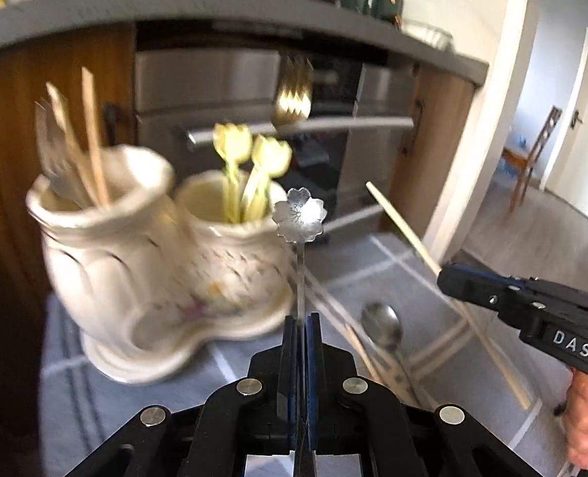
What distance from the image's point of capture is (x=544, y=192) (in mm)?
2595

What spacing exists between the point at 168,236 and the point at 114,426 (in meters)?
0.150

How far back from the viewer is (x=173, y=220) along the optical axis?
0.550 feet

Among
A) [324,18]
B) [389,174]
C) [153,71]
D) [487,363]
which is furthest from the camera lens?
[389,174]

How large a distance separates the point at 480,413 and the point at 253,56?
1.571 feet

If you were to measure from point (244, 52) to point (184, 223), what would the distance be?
29.0 cm

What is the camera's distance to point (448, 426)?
0.193ft

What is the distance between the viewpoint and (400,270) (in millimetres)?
356

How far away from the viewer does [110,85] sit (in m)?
0.268

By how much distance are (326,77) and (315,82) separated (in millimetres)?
26

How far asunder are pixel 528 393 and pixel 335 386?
28.7 cm

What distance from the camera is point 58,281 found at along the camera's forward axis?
0.439 ft

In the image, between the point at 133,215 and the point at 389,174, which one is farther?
the point at 389,174

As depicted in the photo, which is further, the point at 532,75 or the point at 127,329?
the point at 532,75

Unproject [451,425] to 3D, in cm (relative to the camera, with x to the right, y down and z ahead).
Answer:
(3.8, 4.6, 5.9)

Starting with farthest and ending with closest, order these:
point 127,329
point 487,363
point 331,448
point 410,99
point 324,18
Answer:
point 410,99
point 324,18
point 487,363
point 127,329
point 331,448

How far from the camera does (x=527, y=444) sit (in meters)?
0.173

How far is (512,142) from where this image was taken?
2.622m

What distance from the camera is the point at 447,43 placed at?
2.593ft

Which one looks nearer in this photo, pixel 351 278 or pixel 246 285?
pixel 246 285

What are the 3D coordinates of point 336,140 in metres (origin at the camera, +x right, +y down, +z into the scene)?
(0.079, -0.184, 0.560)

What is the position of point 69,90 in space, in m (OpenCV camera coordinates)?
(-0.237, -0.158, 0.237)

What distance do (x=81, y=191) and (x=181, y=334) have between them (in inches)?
4.68
